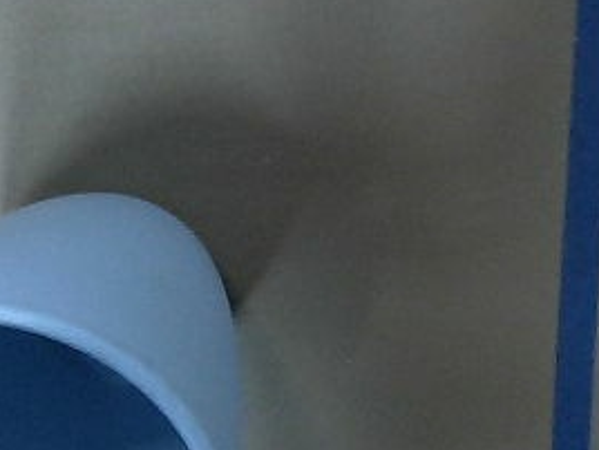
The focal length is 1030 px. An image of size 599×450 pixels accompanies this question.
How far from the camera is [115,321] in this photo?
16.7cm

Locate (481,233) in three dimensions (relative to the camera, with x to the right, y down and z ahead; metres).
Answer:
(0.044, 0.002, 0.250)

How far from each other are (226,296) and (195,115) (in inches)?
1.81

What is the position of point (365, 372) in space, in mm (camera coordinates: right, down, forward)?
(17, 37, 262)

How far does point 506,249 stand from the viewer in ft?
0.82

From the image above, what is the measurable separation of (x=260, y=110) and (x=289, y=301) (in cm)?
4.8

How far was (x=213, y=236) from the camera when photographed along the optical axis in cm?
25.2

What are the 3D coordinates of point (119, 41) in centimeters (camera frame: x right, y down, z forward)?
(-4.1, -4.2, 23.7)

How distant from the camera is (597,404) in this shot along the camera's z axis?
263 mm

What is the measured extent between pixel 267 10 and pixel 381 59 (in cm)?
2.8

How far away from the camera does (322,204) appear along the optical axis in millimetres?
248

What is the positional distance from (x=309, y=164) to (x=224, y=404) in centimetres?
8.1

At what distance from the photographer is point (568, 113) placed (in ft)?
0.79

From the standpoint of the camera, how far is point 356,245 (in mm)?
251

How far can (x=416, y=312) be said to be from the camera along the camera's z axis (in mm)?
257

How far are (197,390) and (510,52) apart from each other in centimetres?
11.5

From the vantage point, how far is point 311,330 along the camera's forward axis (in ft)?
0.85
